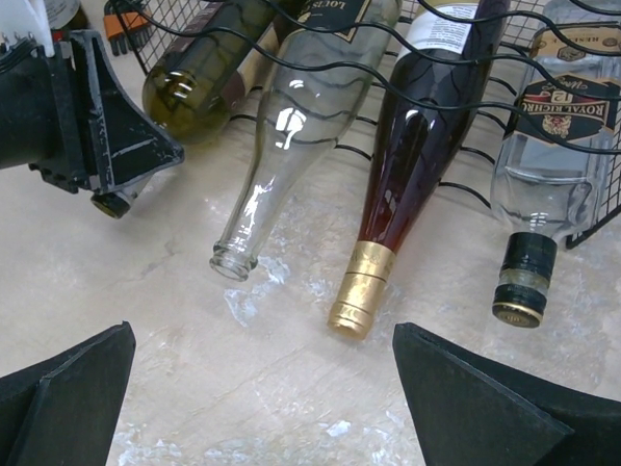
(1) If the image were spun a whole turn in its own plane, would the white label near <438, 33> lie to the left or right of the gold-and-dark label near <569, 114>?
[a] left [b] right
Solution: a
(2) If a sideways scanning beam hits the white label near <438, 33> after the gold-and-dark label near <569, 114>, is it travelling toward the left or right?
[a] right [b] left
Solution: b
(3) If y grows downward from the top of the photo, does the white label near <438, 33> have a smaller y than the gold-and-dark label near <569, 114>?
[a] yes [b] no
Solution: a
